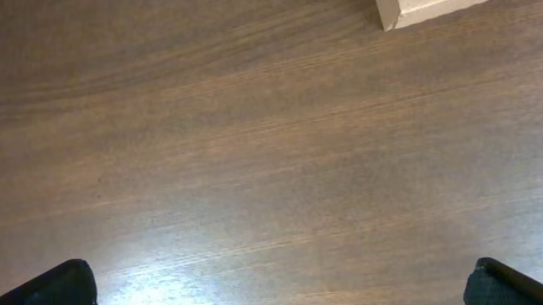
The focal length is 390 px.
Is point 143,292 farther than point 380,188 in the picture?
Yes

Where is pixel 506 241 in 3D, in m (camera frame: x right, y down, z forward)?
(0.204, 0.077, 0.325)

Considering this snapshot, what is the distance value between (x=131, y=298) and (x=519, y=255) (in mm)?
376

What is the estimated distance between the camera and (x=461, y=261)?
0.336m

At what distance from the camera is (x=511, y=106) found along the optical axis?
0.307 meters

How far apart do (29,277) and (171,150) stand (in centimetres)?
22.6

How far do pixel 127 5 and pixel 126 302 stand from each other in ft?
0.979

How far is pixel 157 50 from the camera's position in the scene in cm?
36.0

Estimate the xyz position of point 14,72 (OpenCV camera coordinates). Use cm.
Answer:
(-25.8, -8.0, 39.4)

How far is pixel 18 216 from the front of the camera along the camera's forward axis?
1.383 feet

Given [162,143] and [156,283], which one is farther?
[156,283]

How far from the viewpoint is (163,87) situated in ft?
1.195

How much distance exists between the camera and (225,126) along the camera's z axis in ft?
1.177

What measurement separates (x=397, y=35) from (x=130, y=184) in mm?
287

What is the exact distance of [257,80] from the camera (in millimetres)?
345

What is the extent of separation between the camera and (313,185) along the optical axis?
0.351 metres

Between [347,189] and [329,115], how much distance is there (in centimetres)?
6.8

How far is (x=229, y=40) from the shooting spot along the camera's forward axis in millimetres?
344

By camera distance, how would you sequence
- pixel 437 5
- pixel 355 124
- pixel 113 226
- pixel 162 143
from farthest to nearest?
pixel 113 226, pixel 162 143, pixel 355 124, pixel 437 5

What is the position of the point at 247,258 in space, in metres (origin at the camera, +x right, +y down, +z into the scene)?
(-0.022, 0.102, 0.376)

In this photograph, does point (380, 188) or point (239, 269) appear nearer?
point (380, 188)

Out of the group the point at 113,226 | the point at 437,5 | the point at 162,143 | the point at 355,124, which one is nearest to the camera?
the point at 437,5

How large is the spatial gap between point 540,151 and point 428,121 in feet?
0.307
